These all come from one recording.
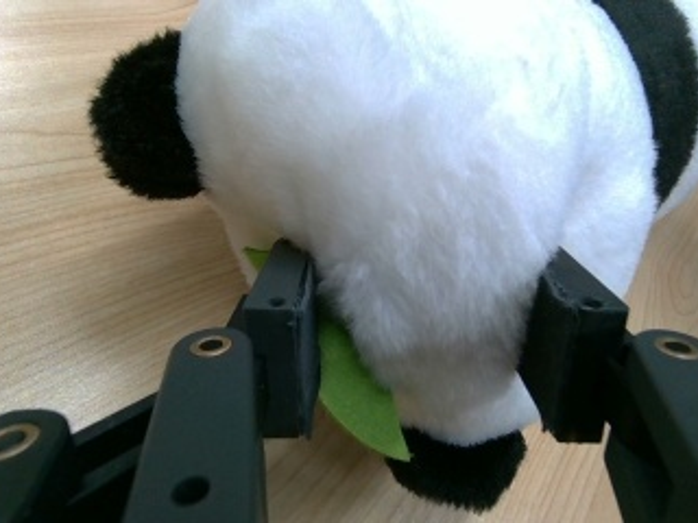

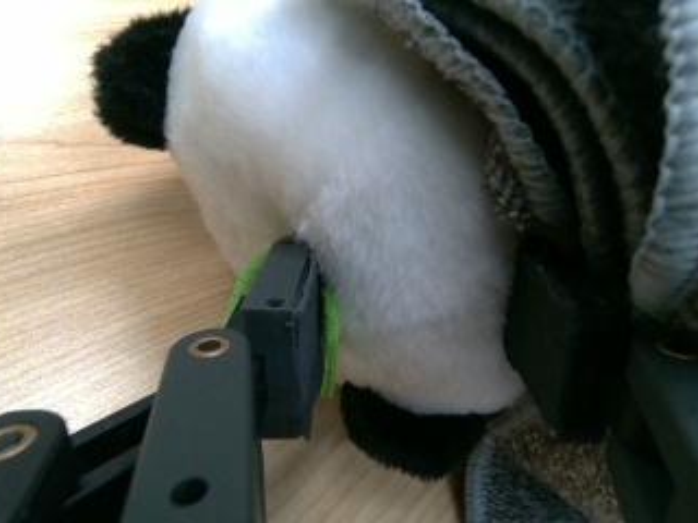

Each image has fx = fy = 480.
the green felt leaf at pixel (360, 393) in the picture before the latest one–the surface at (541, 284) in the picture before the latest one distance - 3.9 centimeters
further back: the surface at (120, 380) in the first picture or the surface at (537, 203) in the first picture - the surface at (120, 380) in the first picture
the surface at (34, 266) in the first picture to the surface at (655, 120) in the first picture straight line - 16.0 centimeters
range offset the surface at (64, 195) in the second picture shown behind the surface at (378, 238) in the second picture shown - 4.0 centimeters
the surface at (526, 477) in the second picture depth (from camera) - 14.0 centimeters
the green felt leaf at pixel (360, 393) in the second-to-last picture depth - 9.1 centimeters
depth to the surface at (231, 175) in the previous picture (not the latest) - 9.2 centimeters
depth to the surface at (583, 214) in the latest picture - 8.9 centimeters
